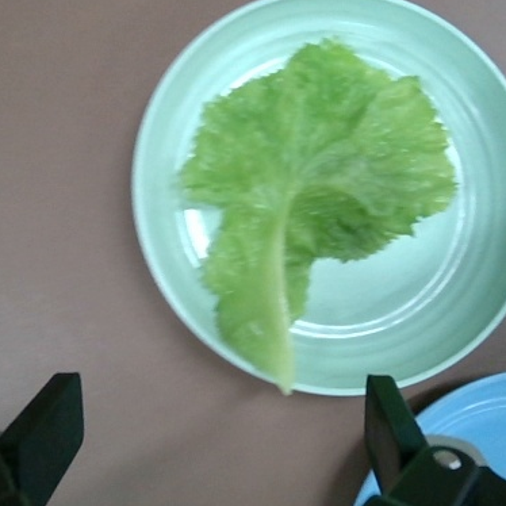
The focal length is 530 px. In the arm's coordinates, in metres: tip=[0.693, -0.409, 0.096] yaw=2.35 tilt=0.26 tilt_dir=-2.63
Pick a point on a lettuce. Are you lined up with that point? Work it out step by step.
Lettuce: at (311, 169)
Spot straight below the gripper: (222, 367)
Error right in the picture ≈ 0.043 m
Error up in the picture ≈ 0.094 m
Picture right, in the arm's axes = (cos(yaw), sin(yaw)) = (cos(2.35), sin(2.35)) = (-0.703, 0.711)
Picture up, in the arm's axes = (-sin(yaw), cos(yaw)) = (-0.711, -0.703)
Move = error right × picture right + error up × picture up = 0.043 × (-0.703, 0.711) + 0.094 × (-0.711, -0.703) = (-0.097, -0.036) m
Target = tip + move = (0.693, -0.409) + (-0.097, -0.036) = (0.596, -0.445) m
Length of the move = √((-0.097)² + (-0.036)²) = 0.103 m
Lined up (within 0.02 m)? 0.103 ≥ 0.02, so no
